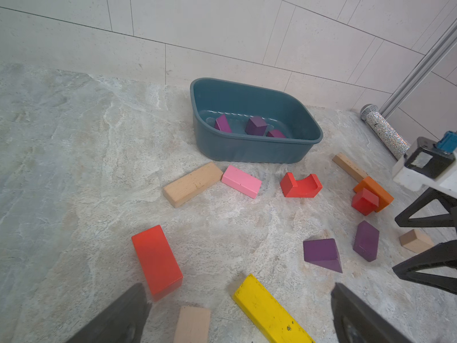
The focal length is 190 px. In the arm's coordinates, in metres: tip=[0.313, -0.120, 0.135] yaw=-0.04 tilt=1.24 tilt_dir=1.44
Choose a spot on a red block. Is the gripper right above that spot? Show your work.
Red block: pixel (157, 261)
Spot straight below the gripper: (207, 324)
Error right in the image ≈ -0.058 m
Error up in the image ≈ 0.046 m
Image right, in the arm's axes = (cos(yaw), sin(yaw)) = (cos(-0.04), sin(-0.04)) = (0.999, -0.040)
Image up, in the arm's axes = (-sin(yaw), cos(yaw)) = (0.040, 0.999)
Move = error right * image right + error up * image up = -0.058 * (0.999, -0.040) + 0.046 * (0.040, 0.999) = (-0.056, 0.048) m
Goal = tip + move = (0.313, -0.120) + (-0.056, 0.048) = (0.257, -0.072) m
Length of the move = sqrt((-0.056)^2 + 0.048^2) = 0.074 m
Lined up (within 0.02 m)? 0.074 >= 0.02, so no
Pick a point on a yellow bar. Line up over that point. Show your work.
Yellow bar: pixel (270, 311)
Spot straight below the gripper: (207, 324)
Error right in the image ≈ 0.066 m
Error up in the image ≈ 0.014 m
Image right, in the arm's axes = (cos(yaw), sin(yaw)) = (cos(-0.04), sin(-0.04)) = (0.999, -0.040)
Image up, in the arm's axes = (-sin(yaw), cos(yaw)) = (0.040, 0.999)
Move = error right * image right + error up * image up = 0.066 * (0.999, -0.040) + 0.014 * (0.040, 0.999) = (0.066, 0.011) m
Goal = tip + move = (0.313, -0.120) + (0.066, 0.011) = (0.379, -0.109) m
Length of the move = sqrt(0.066^2 + 0.011^2) = 0.067 m
Lined up before the move (within 0.02 m)? 0.067 >= 0.02, so no
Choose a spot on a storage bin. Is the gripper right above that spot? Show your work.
Storage bin: pixel (240, 148)
Spot straight below the gripper: (207, 324)
Error right in the image ≈ 0.024 m
Error up in the image ≈ 0.223 m
Image right, in the arm's axes = (cos(yaw), sin(yaw)) = (cos(-0.04), sin(-0.04)) = (0.999, -0.040)
Image up, in the arm's axes = (-sin(yaw), cos(yaw)) = (0.040, 0.999)
Move = error right * image right + error up * image up = 0.024 * (0.999, -0.040) + 0.223 * (0.040, 0.999) = (0.033, 0.222) m
Goal = tip + move = (0.313, -0.120) + (0.033, 0.222) = (0.346, 0.102) m
Length of the move = sqrt(0.033^2 + 0.222^2) = 0.224 m
Lined up (within 0.02 m)? 0.224 >= 0.02, so no
